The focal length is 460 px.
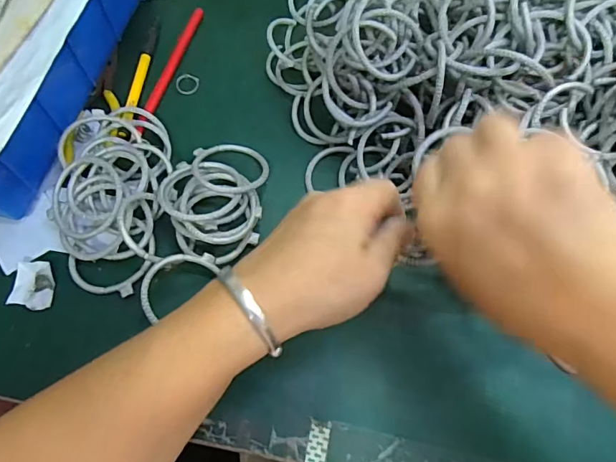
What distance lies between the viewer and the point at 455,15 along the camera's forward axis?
355mm

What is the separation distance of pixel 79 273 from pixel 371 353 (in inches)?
8.66

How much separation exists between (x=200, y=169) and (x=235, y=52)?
0.474ft

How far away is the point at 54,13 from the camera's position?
0.980 ft

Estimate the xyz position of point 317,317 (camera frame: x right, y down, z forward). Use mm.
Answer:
(4, 42, 229)

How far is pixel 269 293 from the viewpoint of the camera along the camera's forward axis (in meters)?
0.224

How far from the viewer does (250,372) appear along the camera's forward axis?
316 millimetres

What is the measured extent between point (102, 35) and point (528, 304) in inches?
15.05

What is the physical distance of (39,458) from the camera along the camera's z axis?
20.1 centimetres

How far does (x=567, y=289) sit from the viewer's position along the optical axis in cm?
19.7

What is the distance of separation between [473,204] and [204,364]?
5.67 inches

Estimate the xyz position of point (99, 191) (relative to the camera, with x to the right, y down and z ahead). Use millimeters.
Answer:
(-164, -31, 349)

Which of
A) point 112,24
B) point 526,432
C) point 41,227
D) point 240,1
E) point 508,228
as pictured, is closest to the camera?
point 508,228

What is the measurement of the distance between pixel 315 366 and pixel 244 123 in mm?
216

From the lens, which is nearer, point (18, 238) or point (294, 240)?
point (294, 240)

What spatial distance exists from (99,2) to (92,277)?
22.7cm

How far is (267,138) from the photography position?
1.330ft

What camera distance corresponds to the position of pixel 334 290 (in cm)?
23.0

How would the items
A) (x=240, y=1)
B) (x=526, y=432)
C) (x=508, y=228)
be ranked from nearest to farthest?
(x=508, y=228) → (x=526, y=432) → (x=240, y=1)

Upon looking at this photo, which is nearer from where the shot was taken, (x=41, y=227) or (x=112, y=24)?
(x=41, y=227)

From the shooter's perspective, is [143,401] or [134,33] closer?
[143,401]

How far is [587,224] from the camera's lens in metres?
0.199

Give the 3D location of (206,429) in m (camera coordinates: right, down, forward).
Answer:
(-0.067, 0.129, 0.305)
